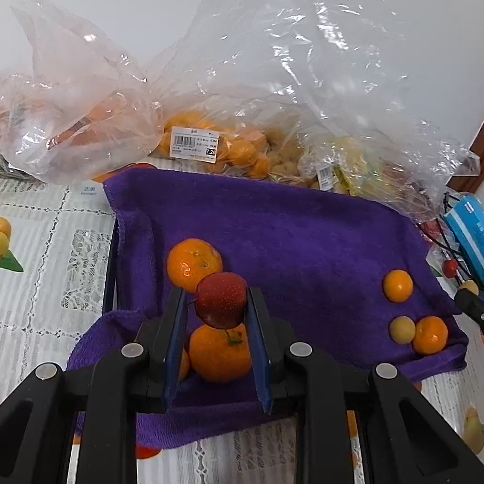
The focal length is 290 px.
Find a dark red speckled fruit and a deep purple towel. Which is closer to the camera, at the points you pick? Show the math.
Dark red speckled fruit: pixel (221, 299), depth ≈ 10.9 cm
Deep purple towel: pixel (290, 235), depth ≈ 28.8 cm
Depths: 10.9 < 28.8
Closer to the camera: dark red speckled fruit
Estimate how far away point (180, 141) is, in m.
0.319
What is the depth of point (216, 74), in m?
0.176
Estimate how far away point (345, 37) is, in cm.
21.2
